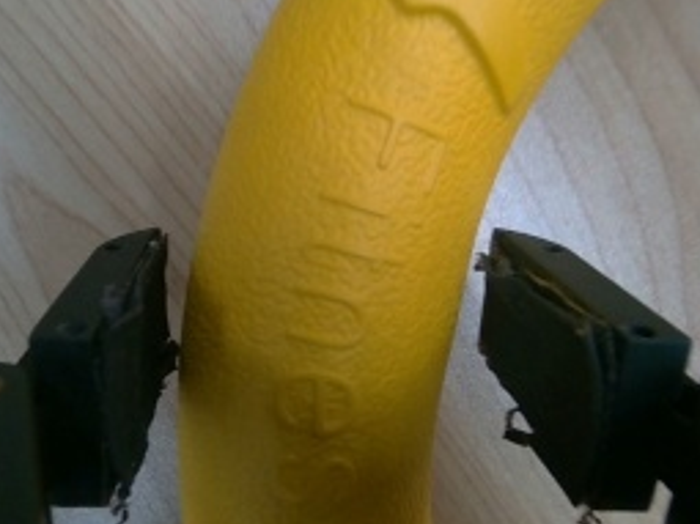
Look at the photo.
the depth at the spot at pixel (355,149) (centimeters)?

It's about 7.3 cm away.

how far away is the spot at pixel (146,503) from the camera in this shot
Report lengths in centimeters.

Around 12.1 cm.

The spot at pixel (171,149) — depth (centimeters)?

Somewhere near 11.1 cm.

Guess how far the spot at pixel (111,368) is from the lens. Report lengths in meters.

0.065 m or so.

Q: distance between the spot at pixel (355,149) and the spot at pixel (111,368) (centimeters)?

3.9 cm

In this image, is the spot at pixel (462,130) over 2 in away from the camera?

Yes

